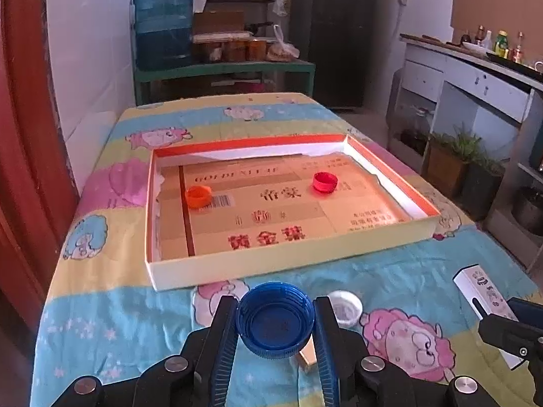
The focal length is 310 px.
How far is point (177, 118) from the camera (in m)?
0.603
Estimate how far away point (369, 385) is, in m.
0.072
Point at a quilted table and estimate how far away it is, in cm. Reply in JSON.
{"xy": [123, 323], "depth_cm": 21.4}
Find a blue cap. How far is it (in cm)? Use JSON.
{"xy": [274, 324], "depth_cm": 12.2}
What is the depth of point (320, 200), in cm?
36.1
